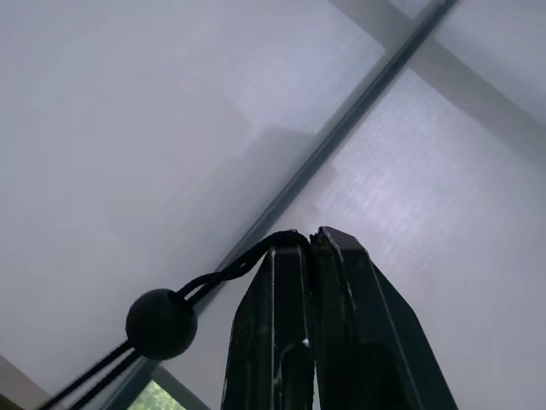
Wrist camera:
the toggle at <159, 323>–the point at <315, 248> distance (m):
0.048
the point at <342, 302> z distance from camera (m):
0.066
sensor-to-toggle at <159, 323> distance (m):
0.093
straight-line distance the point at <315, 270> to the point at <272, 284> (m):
0.013
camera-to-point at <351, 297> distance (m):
0.066
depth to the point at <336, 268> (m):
0.074
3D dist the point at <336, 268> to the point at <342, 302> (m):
0.009
